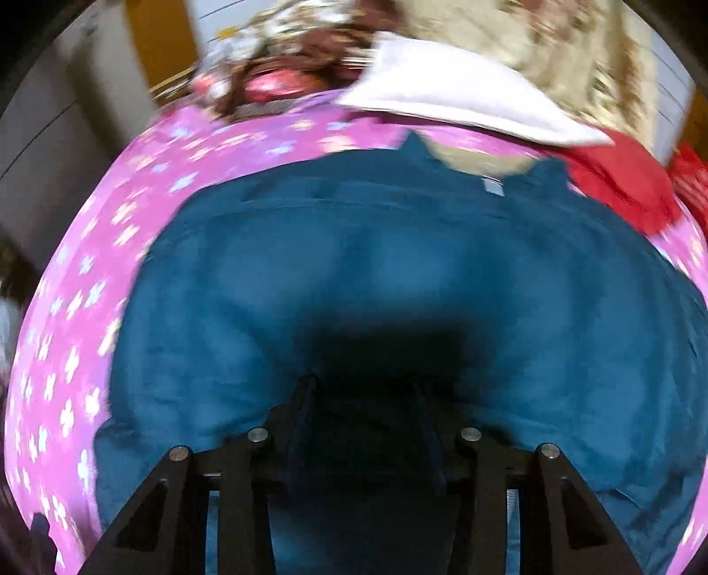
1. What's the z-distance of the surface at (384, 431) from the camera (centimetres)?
10.3 cm.
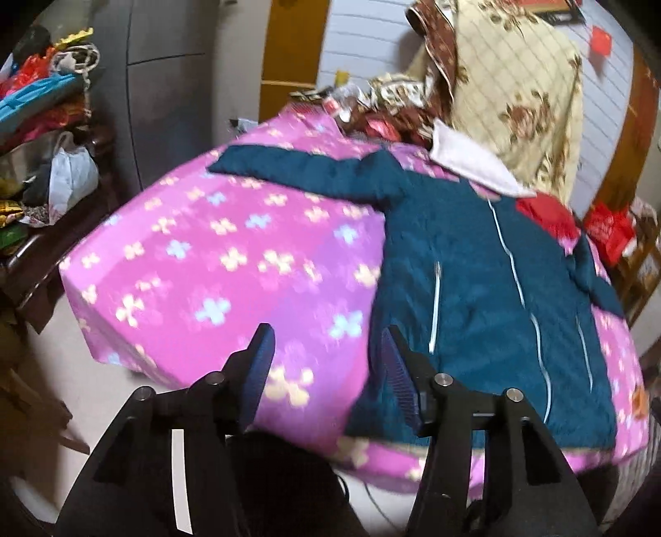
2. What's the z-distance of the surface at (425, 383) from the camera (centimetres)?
7.4 cm.
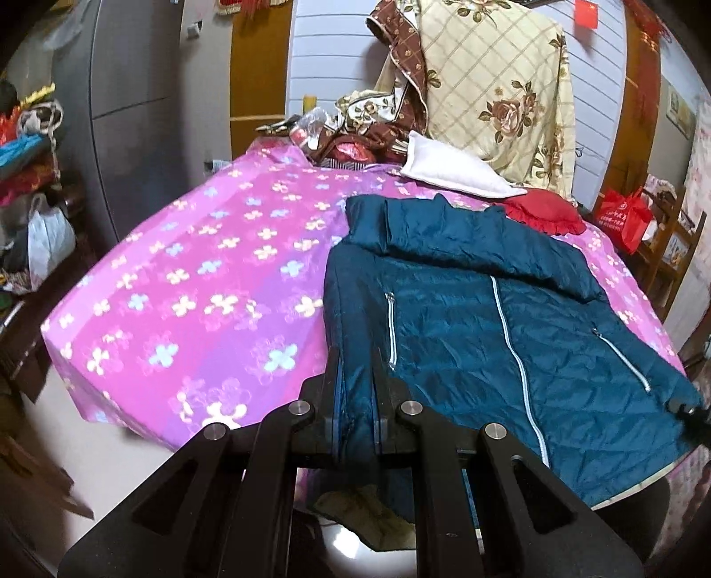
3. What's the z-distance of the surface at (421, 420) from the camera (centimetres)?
6.9 cm.
